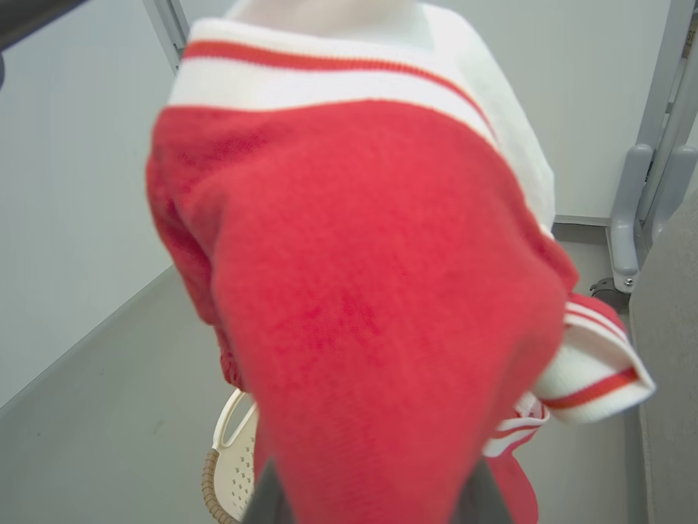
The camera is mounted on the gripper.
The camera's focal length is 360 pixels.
If I drew a straight line from pixel column 55, row 330 to the basket seen at column 227, row 458, how long would it be (cm)? Reply in plain English.

Roughly 52.4 cm.

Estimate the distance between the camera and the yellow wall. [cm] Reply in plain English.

No yellow wall in view, so I can't say.

